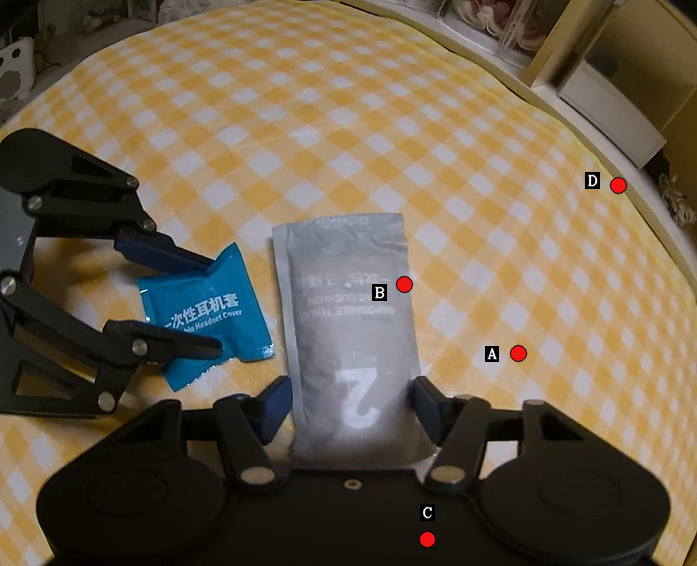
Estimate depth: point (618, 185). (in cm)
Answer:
About 29.3 centimeters.
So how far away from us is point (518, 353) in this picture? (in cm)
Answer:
About 19.1 centimeters.
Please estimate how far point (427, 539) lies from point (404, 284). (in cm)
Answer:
About 14.9 centimeters.
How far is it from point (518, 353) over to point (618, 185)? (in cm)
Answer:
About 31.2 centimeters.
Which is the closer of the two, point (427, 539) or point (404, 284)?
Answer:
Point (427, 539).
